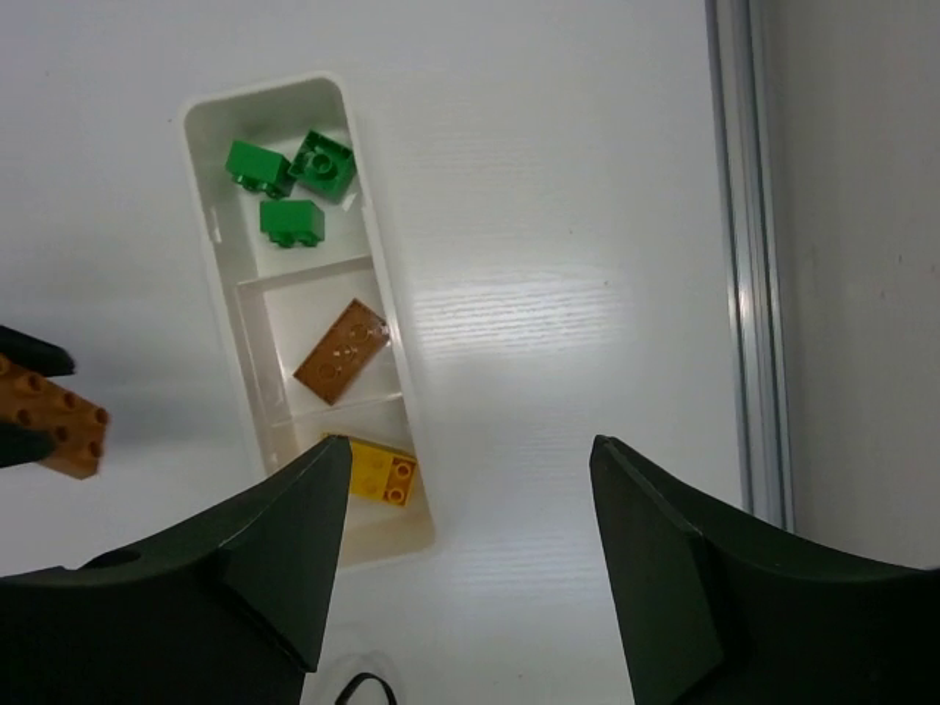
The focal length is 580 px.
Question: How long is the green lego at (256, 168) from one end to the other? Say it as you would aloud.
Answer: four centimetres

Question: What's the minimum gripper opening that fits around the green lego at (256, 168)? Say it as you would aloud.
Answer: three centimetres

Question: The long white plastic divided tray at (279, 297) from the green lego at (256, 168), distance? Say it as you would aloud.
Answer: eight centimetres

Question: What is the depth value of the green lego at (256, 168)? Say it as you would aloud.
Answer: thirty-four centimetres

